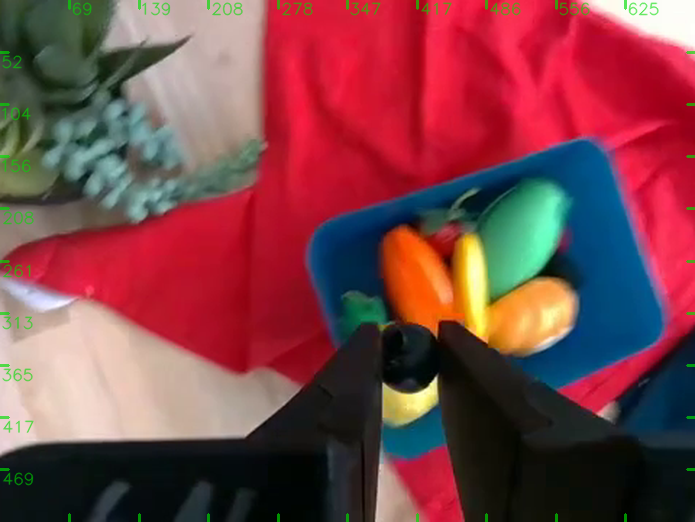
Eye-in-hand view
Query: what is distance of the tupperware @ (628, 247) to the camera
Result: approx. 10.7 inches
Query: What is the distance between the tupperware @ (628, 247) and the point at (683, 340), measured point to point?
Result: approx. 4.5 inches
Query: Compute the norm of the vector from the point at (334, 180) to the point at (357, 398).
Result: approx. 9.5 inches
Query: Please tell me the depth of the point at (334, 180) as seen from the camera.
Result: approx. 11.8 inches
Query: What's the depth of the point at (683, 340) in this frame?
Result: approx. 12.9 inches
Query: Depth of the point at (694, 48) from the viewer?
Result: approx. 14.1 inches
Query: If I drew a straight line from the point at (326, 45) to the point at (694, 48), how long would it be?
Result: approx. 11.6 inches
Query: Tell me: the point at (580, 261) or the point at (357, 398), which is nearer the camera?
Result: the point at (357, 398)
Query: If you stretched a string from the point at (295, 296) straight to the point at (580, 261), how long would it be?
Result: approx. 7.5 inches
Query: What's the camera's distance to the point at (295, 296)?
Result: approx. 11.4 inches
